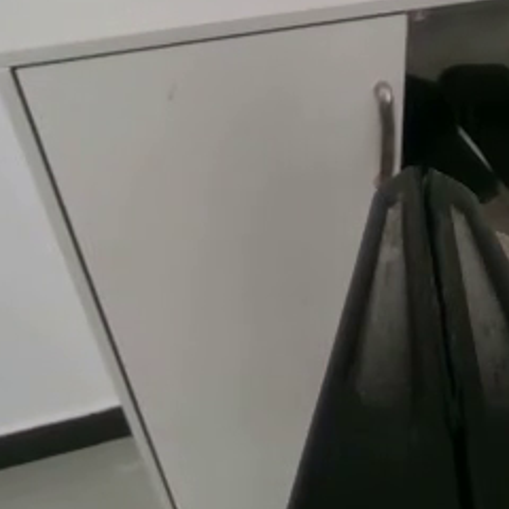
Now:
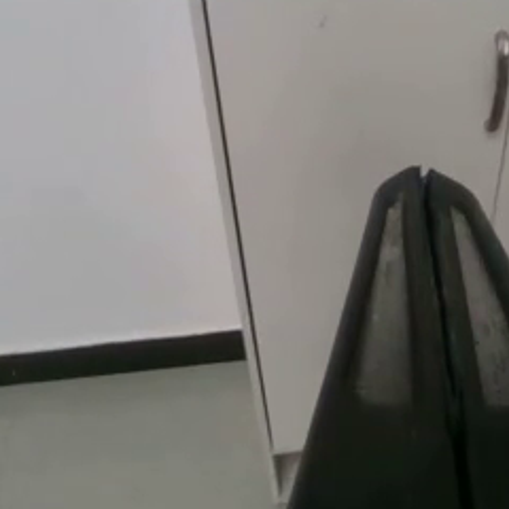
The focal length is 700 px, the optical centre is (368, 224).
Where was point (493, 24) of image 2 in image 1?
[371, 75]
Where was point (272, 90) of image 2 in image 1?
[122, 175]
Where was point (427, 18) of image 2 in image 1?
[294, 76]
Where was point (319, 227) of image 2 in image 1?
[203, 313]
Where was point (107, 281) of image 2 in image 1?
out of view
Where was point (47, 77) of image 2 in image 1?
out of view
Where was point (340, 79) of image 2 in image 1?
[202, 153]
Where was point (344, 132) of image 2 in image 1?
[216, 209]
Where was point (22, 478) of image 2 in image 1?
out of view
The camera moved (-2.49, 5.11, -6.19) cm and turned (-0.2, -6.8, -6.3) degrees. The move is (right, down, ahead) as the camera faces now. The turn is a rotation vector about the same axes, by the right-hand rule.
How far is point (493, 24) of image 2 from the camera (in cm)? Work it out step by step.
Same point in image 1: (371, 75)
Lens distortion: small
Without the rotation = (371, 75) rotated by (0.2, 6.8, 6.3) degrees = (471, 77)
Disparity in y = 77 − 24 = 53 px
Pixels from centre = 77 − 224 = -147 px
Depth = (focal length × move down − pixels from centre × move ahead) / disparity = (700 × 5.11 − (-147) × (-6.19)) / 53 = (3577 − 909.93) / 53 = 2667.07 / 53 = 50.3 cm
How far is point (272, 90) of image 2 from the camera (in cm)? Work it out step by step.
Same point in image 1: (122, 175)
Lens distortion: small
Without the rotation = (122, 175) rotated by (0.2, 6.8, 6.3) degrees = (218, 153)
Disparity in y = 153 − 90 = 63 px
Pixels from centre = 153 − 224 = -71 px
Depth = (focal length × move down − pixels from centre × move ahead) / disparity = (700 × 5.11 − (-71) × (-6.19)) / 63 = (3577 − 439.49) / 63 = 3137.51 / 63 = 49.8 cm
